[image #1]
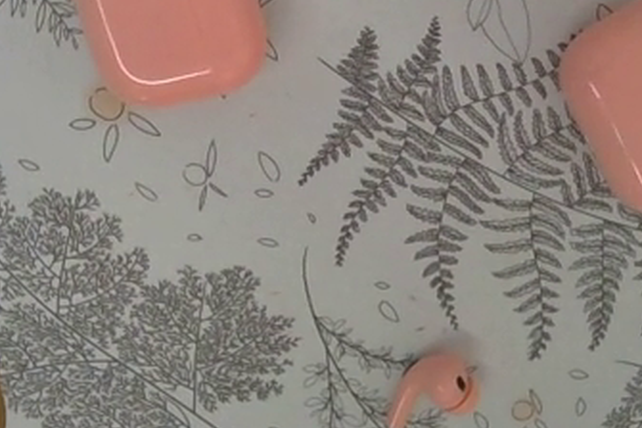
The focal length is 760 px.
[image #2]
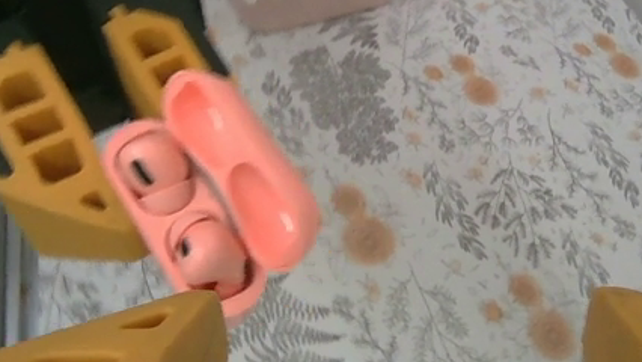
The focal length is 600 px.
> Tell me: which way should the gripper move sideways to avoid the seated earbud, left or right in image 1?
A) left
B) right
A
